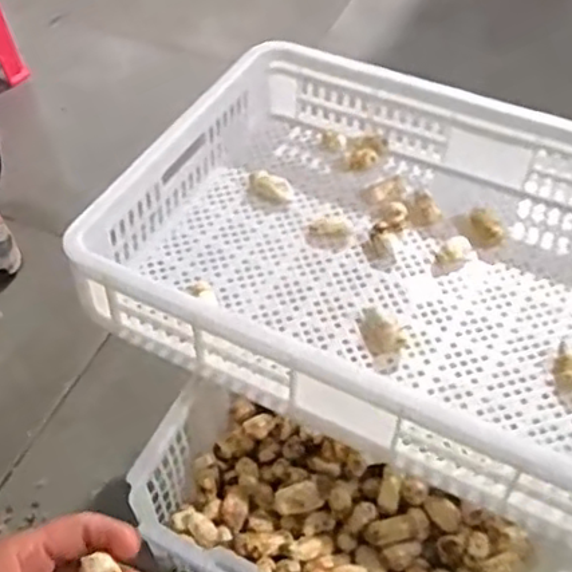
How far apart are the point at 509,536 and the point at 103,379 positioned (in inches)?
25.58

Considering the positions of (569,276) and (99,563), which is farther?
(569,276)

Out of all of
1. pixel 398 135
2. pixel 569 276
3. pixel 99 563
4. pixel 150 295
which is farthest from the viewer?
pixel 398 135

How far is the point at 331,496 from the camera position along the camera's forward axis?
72.6 cm

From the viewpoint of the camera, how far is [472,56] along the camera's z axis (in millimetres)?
1802

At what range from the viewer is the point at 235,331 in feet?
2.164

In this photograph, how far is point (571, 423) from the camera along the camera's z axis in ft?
2.342

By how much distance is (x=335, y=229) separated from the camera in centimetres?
86.7

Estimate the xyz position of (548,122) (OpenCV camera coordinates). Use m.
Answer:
(0.281, -0.177, 0.869)

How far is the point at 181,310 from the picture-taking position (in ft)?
2.203

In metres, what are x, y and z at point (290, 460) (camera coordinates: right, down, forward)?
(0.002, 0.168, 0.761)

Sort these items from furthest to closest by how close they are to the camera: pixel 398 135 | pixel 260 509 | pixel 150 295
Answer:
pixel 398 135 > pixel 260 509 > pixel 150 295

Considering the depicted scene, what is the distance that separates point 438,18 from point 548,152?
3.662 feet

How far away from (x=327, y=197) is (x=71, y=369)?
488 millimetres

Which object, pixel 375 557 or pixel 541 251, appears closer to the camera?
pixel 375 557

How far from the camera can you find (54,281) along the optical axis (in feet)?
4.052

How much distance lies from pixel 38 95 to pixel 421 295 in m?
1.151

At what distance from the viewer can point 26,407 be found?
111.0cm

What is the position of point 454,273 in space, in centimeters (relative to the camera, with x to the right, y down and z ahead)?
(17.4, -1.3, 83.5)

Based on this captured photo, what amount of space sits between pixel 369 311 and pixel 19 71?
117.1cm

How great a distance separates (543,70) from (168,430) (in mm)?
1331

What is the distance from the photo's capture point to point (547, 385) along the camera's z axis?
745 mm

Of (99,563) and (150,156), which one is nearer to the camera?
(99,563)
